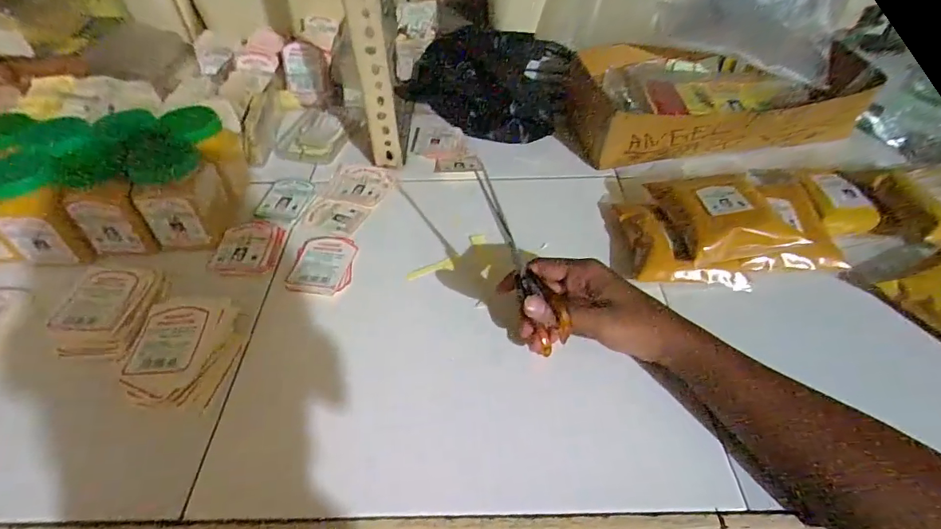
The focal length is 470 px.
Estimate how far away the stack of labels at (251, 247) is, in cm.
50.7
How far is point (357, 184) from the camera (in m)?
0.591
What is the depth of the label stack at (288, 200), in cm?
56.7
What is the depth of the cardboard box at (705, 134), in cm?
63.7
